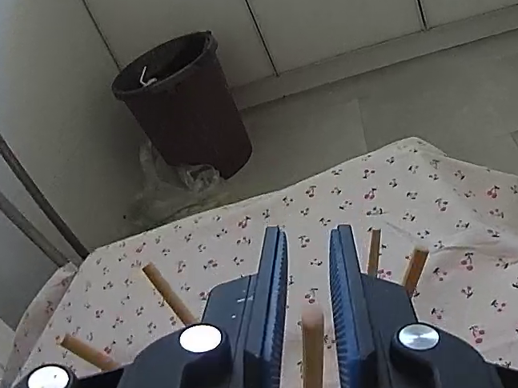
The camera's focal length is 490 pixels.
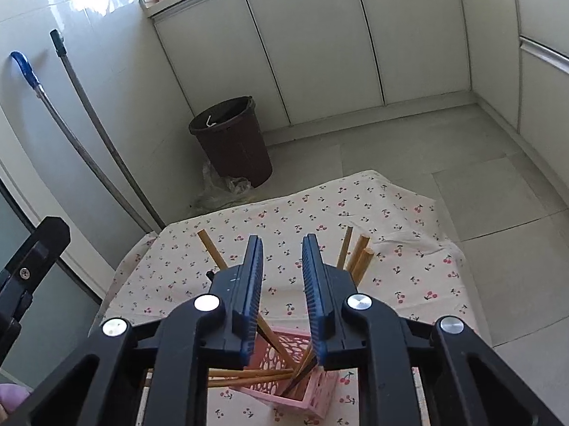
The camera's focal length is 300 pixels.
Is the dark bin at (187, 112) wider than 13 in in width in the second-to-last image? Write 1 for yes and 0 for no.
0
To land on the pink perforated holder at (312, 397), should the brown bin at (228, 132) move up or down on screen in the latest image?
down
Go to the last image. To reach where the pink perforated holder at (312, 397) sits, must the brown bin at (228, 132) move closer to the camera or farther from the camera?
closer
